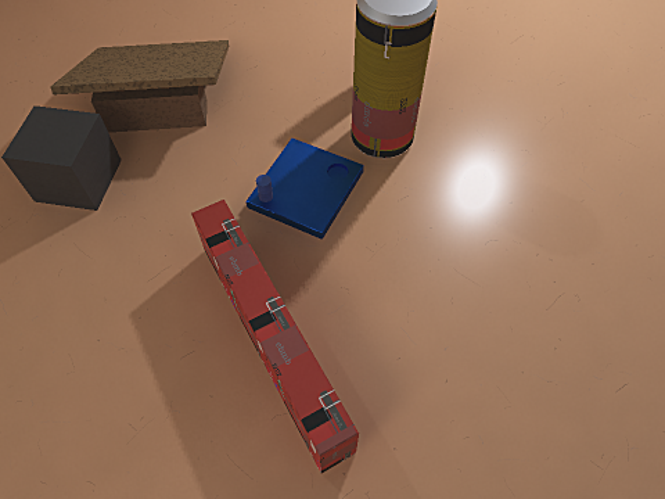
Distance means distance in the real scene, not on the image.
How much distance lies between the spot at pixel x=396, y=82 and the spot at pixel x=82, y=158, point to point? Roughly 233 mm
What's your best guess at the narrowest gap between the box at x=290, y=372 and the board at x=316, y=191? Roughly 28 mm
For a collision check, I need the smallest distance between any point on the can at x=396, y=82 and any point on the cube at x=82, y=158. Roughly 193 mm
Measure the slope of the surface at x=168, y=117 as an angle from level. Roughly 90°
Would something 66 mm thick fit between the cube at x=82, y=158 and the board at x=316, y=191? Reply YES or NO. YES
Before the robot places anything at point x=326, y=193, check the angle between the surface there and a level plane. Roughly 0°
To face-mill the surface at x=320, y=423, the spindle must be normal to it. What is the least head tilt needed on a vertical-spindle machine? Roughly 0°
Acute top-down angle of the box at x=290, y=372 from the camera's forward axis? Roughly 30°
